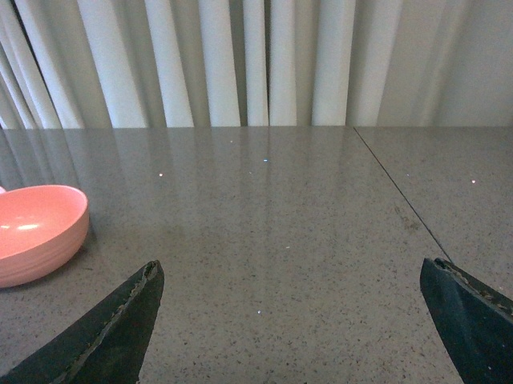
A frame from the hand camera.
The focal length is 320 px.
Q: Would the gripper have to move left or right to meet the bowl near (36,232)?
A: left
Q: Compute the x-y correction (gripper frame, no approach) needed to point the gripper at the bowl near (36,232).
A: left by 262 mm, down by 149 mm
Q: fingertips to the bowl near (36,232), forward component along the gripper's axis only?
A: 217 mm
